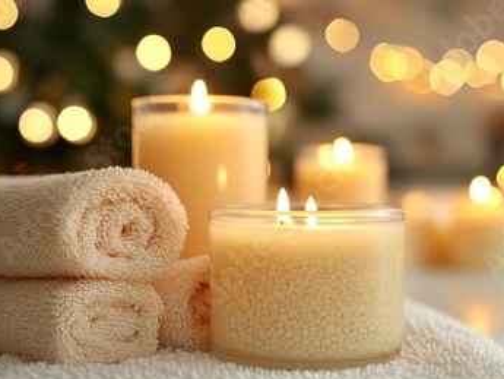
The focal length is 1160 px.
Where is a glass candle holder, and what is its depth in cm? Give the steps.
Pixel: (307, 286)
Edge pixels: (211, 289), (402, 284)
Span in pixels = √((402 - 211)² + (289 - 284)²) = 191 px
Actual span ≈ 9.8 cm
Distance from the camera = focal length · actual span / span in pixels = 1160 · 9.8 / 191 = 59.5 cm
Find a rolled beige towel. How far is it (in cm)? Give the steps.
Pixel: (186, 305)
Edge pixels: (183, 349), (189, 258)
Span in pixels = √((189 - 183)² + (349 - 258)²) = 91 px
Actual span ≈ 4.9 cm
Distance from the camera = focal length · actual span / span in pixels = 1160 · 4.9 / 91 = 62.5 cm
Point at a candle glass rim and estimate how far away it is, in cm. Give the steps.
Pixel: (303, 215)
Edge pixels: (209, 212), (403, 214)
Span in pixels = √((403 - 209)² + (214 - 212)²) = 194 px
Actual span ≈ 10.0 cm
Distance from the camera = focal length · actual span / span in pixels = 1160 · 10.0 / 194 = 59.8 cm
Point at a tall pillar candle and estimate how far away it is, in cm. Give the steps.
Pixel: (203, 152)
Edge pixels: (165, 95), (237, 202)
Span in pixels = √((237 - 165)² + (202 - 95)²) = 129 px
Actual span ≈ 7.6 cm
Distance from the camera = focal length · actual span / span in pixels = 1160 · 7.6 / 129 = 68.3 cm
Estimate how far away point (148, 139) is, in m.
0.690
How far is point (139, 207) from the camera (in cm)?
60.2
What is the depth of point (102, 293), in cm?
59.1
